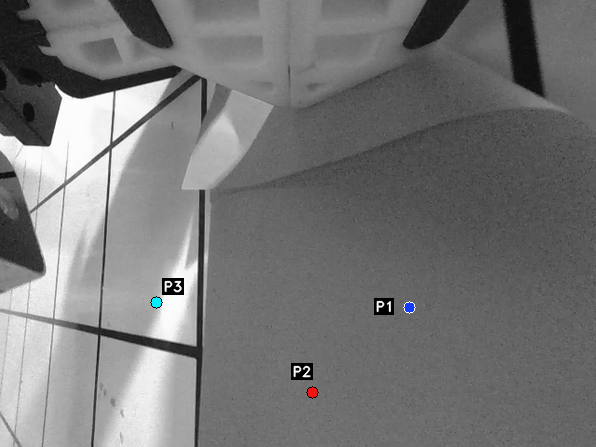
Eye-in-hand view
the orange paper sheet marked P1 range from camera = 66 mm.
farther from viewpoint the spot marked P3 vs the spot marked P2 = The spot marked P3.
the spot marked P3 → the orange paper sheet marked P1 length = 110 mm.
